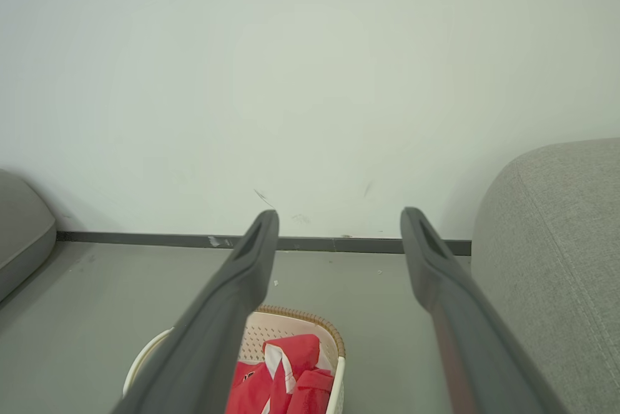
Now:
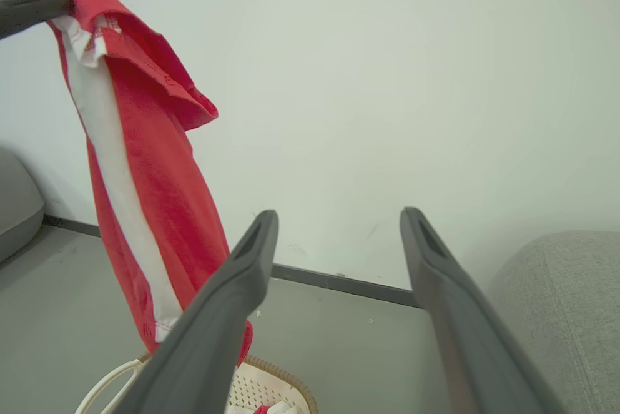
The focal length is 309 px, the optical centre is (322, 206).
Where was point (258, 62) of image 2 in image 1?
[239, 45]
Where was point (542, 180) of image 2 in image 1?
[511, 111]
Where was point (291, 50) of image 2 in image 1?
[268, 29]
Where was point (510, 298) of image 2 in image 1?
[493, 213]
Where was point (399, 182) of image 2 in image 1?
[384, 137]
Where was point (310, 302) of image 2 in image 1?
[321, 267]
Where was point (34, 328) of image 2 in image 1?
[69, 331]
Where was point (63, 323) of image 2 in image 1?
[95, 322]
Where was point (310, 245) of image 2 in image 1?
[313, 213]
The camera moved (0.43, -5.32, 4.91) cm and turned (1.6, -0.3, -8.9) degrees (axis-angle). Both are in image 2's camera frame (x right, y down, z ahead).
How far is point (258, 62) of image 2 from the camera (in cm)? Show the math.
Match in image 1: (239, 45)
Lens distortion: small
Without the rotation = (239, 45) rotated by (-1.6, 0.3, 8.9) degrees = (267, 45)
Parallax in y = 45 - 62 = -17 px
Pixels from centre = 45 - 206 = -161 px
Depth = (focal length · move down - pixels from centre · move ahead) / parallax = (309 · (-5.32) - (-161) · 4.91) / (-17) = (-1643.88 - (-790.51)) / (-17) = -853.37 / (-17) = 50.2 cm
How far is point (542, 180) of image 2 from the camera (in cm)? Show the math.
Match in image 1: (511, 111)
Lens distortion: small
Without the rotation = (511, 111) rotated by (-1.6, 0.3, 8.9) degrees = (524, 150)
Parallax in y = 150 - 180 = -30 px
Pixels from centre = 150 - 206 = -56 px
Depth = (focal length · move down - pixels from centre · move ahead) / parallax = (309 · (-5.32) - (-56) · 4.91) / (-30) = (-1643.88 - (-274.96)) / (-30) = -1368.92 / (-30) = 45.6 cm
